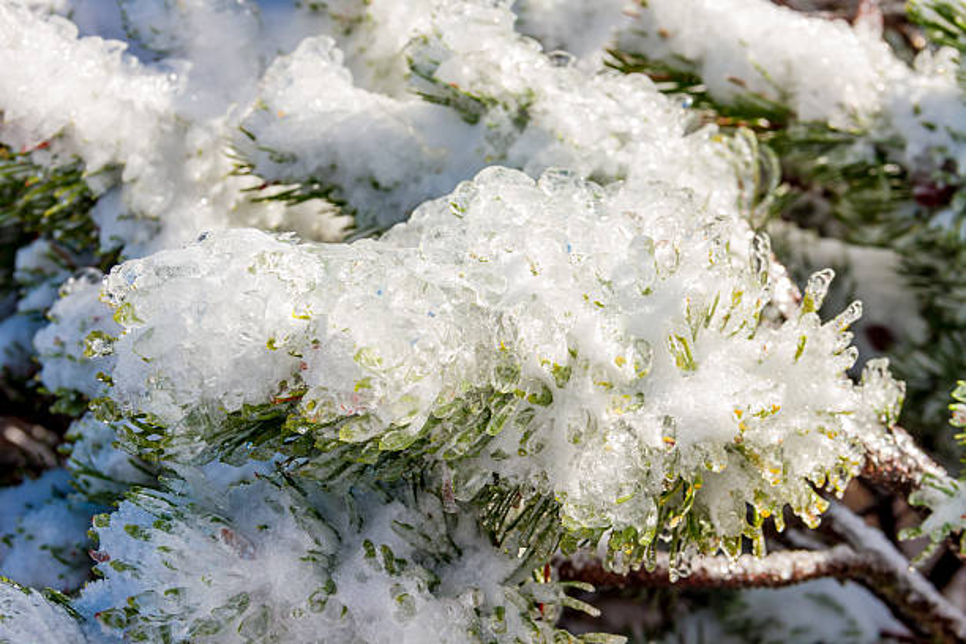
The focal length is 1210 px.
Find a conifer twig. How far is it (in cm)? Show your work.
Pixel: (900, 463)
Edges: (867, 453), (947, 477)
Size in pixels = √((947 − 867)² + (477 − 453)²) = 84 px
Real size ≈ 2.4 cm
Distance = focal length × real size ÷ size in pixels = 1210 × 2.4 ÷ 84 = 34.6 cm
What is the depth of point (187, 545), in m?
0.282
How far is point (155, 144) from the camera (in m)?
0.400
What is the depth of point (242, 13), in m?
0.420
